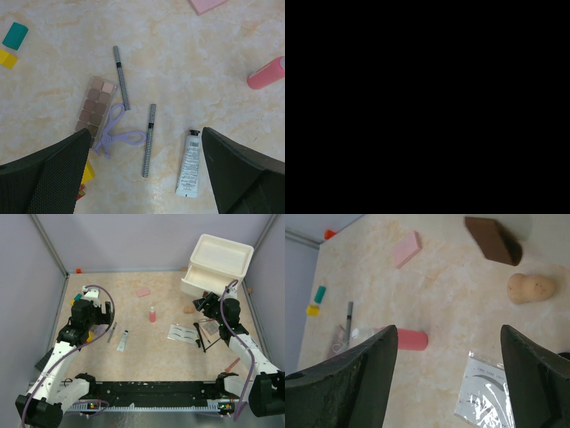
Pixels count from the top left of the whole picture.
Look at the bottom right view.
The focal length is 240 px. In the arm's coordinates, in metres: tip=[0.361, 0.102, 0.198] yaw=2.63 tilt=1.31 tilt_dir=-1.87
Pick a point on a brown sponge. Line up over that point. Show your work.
Brown sponge: at (494, 240)
Spot straight below the gripper: (546, 357)
Error right in the picture ≈ 0.046 m (measured in the arm's xy plane; from this camera angle, the point appears left of the landing spot)
Error up in the picture ≈ 0.035 m
Picture right, in the arm's axes = (cos(yaw), sin(yaw)) = (cos(2.63), sin(2.63)) = (-0.872, 0.490)
Picture up, in the arm's axes = (-sin(yaw), cos(yaw)) = (-0.490, -0.872)
Move = error right * picture right + error up * picture up = 0.046 * (-0.872, 0.490) + 0.035 * (-0.490, -0.872) = (-0.057, -0.008) m
Target = tip + move = (0.361, 0.102) + (-0.057, -0.008) = (0.304, 0.094) m
Length of the move = sqrt((-0.057)^2 + (-0.008)^2) = 0.058 m
Lined up to begin with (within 0.02 m)? 0.058 >= 0.02, so no
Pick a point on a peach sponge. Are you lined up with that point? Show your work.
Peach sponge: at (530, 288)
Spot straight below the gripper: (546, 357)
Error right in the picture ≈ 0.004 m
Error up in the picture ≈ 0.076 m
Picture right, in the arm's axes = (cos(yaw), sin(yaw)) = (cos(2.63), sin(2.63)) = (-0.872, 0.490)
Picture up, in the arm's axes = (-sin(yaw), cos(yaw)) = (-0.490, -0.872)
Move = error right * picture right + error up * picture up = 0.004 * (-0.872, 0.490) + 0.076 * (-0.490, -0.872) = (-0.041, -0.064) m
Target = tip + move = (0.361, 0.102) + (-0.041, -0.064) = (0.320, 0.038) m
Length of the move = sqrt((-0.041)^2 + (-0.064)^2) = 0.076 m
Lined up (within 0.02 m)? 0.076 >= 0.02, so no
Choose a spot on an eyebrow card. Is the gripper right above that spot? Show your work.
Eyebrow card: at (486, 392)
Spot straight below the gripper: (546, 357)
Error right in the picture ≈ -0.086 m
Error up in the picture ≈ -0.039 m
Picture right, in the arm's axes = (cos(yaw), sin(yaw)) = (cos(2.63), sin(2.63)) = (-0.872, 0.490)
Picture up, in the arm's axes = (-sin(yaw), cos(yaw)) = (-0.490, -0.872)
Move = error right * picture right + error up * picture up = -0.086 * (-0.872, 0.490) + (-0.039) * (-0.490, -0.872) = (0.094, -0.008) m
Target = tip + move = (0.361, 0.102) + (0.094, -0.008) = (0.455, 0.094) m
Length of the move = sqrt(0.094^2 + (-0.008)^2) = 0.094 m
Lined up (within 0.02 m)? 0.094 >= 0.02, so no
